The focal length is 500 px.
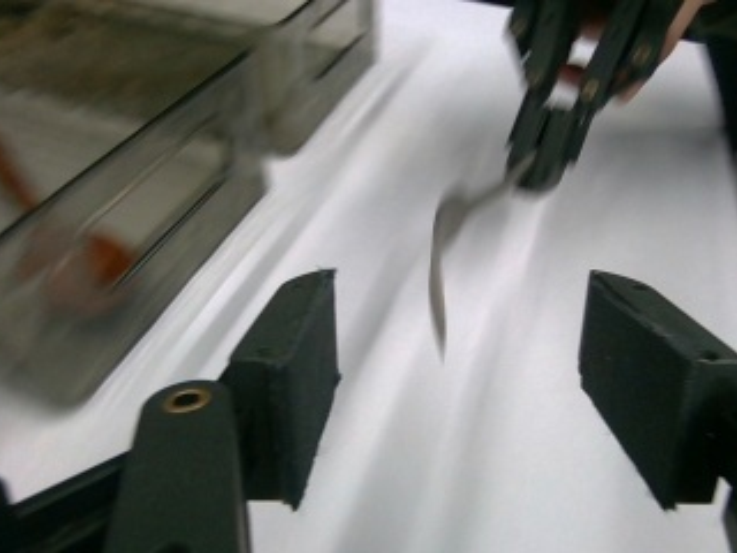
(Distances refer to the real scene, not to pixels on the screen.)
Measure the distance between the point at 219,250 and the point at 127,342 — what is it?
0.210 ft

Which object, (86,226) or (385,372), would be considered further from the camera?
(385,372)

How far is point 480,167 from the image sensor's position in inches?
11.89

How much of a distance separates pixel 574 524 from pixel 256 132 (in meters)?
0.219

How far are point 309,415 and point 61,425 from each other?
0.155 meters

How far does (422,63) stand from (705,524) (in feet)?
1.140

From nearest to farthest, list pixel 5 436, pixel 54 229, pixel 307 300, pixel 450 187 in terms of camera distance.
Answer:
1. pixel 307 300
2. pixel 54 229
3. pixel 5 436
4. pixel 450 187

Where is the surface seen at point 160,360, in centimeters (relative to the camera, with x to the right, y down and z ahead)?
(-8.4, 3.4, 21.2)

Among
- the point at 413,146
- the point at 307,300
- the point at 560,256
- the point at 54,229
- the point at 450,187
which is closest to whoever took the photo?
the point at 307,300

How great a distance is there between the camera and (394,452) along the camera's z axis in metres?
0.185

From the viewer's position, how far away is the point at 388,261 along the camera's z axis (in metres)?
0.249

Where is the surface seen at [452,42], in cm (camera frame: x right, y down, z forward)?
(7.1, -19.6, 41.3)

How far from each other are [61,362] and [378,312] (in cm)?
12.0

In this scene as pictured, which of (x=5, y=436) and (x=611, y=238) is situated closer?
(x=5, y=436)

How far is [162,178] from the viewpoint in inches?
11.23

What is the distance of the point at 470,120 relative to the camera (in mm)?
335

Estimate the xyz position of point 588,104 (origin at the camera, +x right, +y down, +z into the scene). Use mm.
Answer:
(91, -71, 198)

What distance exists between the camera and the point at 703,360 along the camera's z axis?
6.4cm

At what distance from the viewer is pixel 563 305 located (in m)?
0.231

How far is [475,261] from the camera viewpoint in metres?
0.250

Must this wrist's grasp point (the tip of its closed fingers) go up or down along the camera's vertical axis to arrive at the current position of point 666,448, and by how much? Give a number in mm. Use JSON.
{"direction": "down", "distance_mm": 18}

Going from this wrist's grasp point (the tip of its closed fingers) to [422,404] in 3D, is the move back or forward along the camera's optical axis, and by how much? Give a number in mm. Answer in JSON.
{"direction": "forward", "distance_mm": 86}

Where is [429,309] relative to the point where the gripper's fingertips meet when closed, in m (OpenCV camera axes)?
(0.008, 0.008, 0.117)

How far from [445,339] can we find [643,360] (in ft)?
0.472

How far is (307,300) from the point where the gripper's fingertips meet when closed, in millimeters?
38

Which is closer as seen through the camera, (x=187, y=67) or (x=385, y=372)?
(x=385, y=372)

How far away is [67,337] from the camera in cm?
18.1
